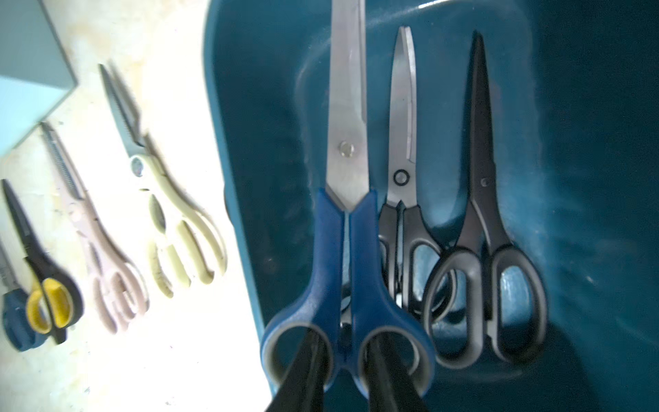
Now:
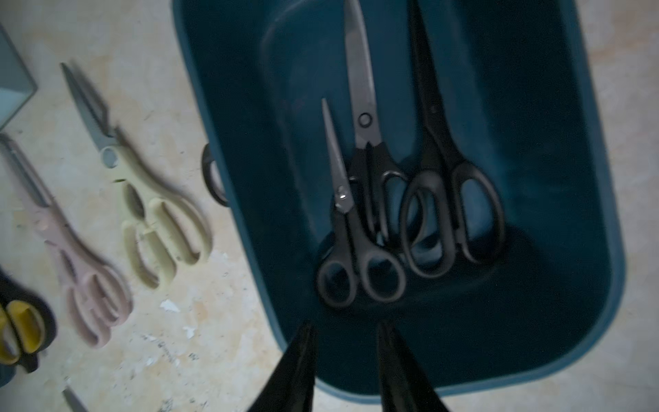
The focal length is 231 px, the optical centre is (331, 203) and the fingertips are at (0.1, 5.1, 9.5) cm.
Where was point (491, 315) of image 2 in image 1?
out of view
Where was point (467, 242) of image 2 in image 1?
[498, 337]
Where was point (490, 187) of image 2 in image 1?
[536, 279]
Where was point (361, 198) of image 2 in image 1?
[385, 259]
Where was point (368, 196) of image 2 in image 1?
[393, 257]
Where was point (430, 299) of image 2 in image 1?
[443, 378]
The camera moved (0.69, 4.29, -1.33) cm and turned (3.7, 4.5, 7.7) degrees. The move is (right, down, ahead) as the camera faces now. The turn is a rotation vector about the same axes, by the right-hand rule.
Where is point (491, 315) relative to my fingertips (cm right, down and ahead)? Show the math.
Same point in image 1: out of view, so can't triangulate
Depth ≈ 13.7 cm
Right of the camera ≈ 9.5 cm
Down from the camera ≈ 6.2 cm
Offset = (right, down, depth) - fingertips = (9.5, 6.2, 13.7) - (0.1, 5.1, 9.5) = (9.4, 1.1, 4.2) cm
Would the fingertips close on that exact spot? no
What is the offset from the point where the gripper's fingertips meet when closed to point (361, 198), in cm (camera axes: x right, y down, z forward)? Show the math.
Same point in image 1: (385, 259)
Lens distortion: small
Without the rotation = (385, 259) rotated by (-3.7, -4.5, -7.7) degrees = (375, 267)
Parallax in y = 267 - 198 = 69 px
Pixels from centre = 267 - 203 = 64 px
Depth = (focal length · move down - pixels from centre · move ahead) / parallax = (231 · 4.29 - 64 · (-1.33)) / 69 = (990.99 - (-85.12)) / 69 = 1076.11 / 69 = 15.6 cm
Right of the camera = (x - centre x) · depth / focal length = (361 - 331) · 15.6 / 231 = 2.0 cm
Down from the camera = (y - centre y) · depth / focal length = (198 - 203) · 15.6 / 231 = -0.3 cm
Offset = (right, down, depth) - fingertips = (2.0, -0.3, 15.6) - (0.1, 5.1, 9.5) = (1.9, -5.4, 6.1) cm
Would the fingertips close on that exact spot? no
